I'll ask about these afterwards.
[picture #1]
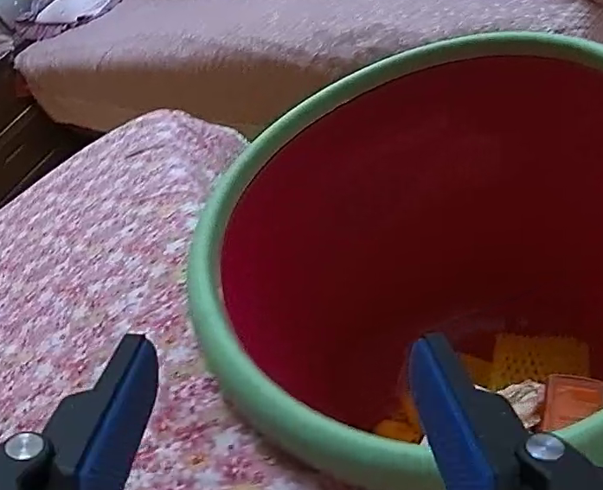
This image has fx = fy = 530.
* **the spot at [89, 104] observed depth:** 142.7cm
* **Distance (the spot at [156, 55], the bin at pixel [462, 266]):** 85.9cm
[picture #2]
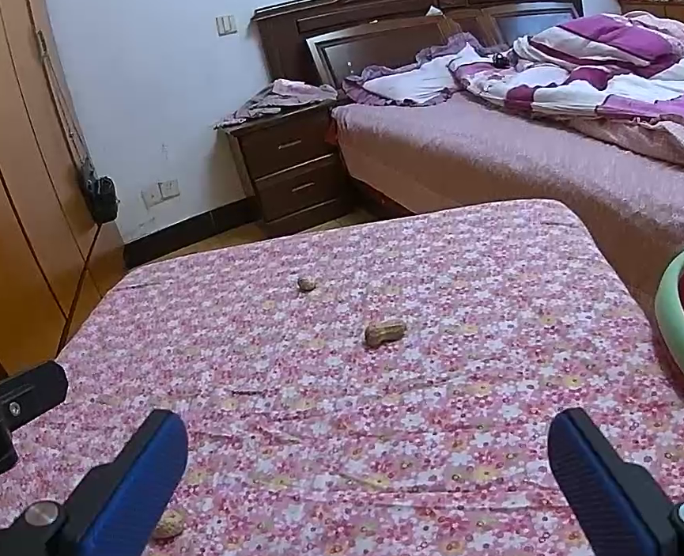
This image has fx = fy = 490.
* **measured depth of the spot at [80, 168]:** 163.1cm
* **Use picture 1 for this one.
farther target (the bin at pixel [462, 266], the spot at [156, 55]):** The spot at [156, 55]
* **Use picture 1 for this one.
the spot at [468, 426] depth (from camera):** 8.7cm
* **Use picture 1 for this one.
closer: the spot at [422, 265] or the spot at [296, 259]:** The spot at [296, 259]
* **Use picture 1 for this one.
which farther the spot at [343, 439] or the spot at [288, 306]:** The spot at [288, 306]
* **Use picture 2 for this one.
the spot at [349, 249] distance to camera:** 53.1cm
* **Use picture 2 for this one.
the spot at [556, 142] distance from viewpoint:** 105.8cm
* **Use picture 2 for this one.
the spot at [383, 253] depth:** 50.5cm
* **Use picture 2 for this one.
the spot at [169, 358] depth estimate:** 42.2cm
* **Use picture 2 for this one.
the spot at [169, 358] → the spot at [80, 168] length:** 155.3cm
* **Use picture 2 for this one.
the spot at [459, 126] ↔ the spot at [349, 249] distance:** 97.9cm
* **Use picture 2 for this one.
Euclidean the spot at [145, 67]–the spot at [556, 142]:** 175.4cm
